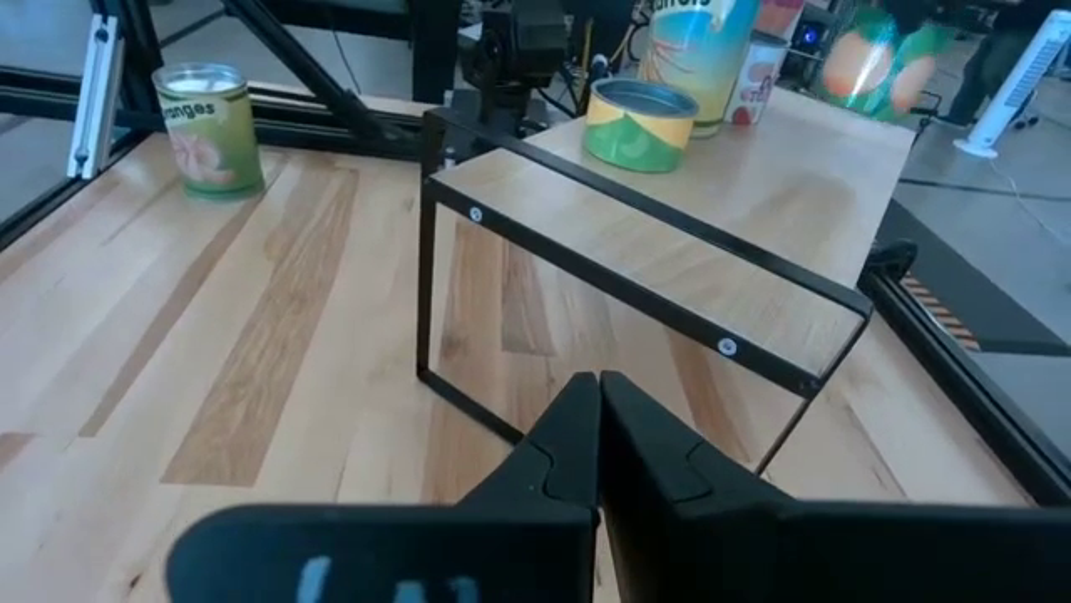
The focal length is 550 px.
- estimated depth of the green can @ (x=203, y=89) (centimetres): 43.1
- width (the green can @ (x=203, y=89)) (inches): 2.5
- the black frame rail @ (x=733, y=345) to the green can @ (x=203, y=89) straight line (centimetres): 45.0
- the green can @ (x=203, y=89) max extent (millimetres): 113
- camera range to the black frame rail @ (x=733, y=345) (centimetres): 21.3
